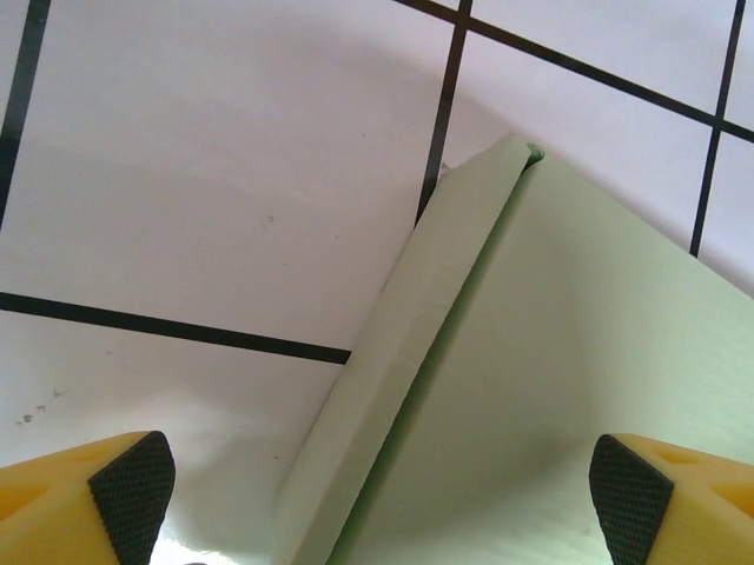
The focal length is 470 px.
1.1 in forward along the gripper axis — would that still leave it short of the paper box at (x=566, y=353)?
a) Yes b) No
b
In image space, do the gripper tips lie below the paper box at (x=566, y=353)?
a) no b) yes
b
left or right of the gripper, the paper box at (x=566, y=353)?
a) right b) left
a
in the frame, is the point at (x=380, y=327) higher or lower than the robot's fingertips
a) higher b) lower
a
